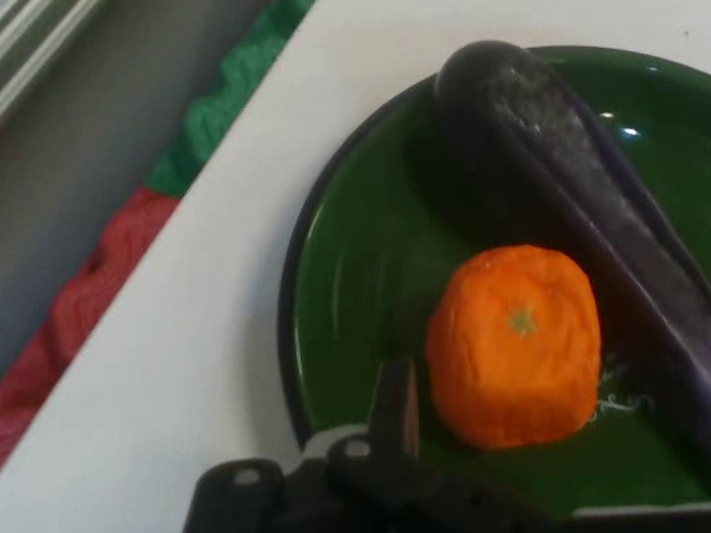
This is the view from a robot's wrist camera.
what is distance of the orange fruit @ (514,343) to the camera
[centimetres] 25.7 cm from the camera.
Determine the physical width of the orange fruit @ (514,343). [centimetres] My estimate is 6.0 cm.
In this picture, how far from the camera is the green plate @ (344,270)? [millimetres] About 300 mm from the camera.
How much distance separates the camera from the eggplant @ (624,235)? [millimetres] Close to 288 mm.
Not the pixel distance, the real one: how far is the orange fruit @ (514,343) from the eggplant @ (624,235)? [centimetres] ~6.0 cm
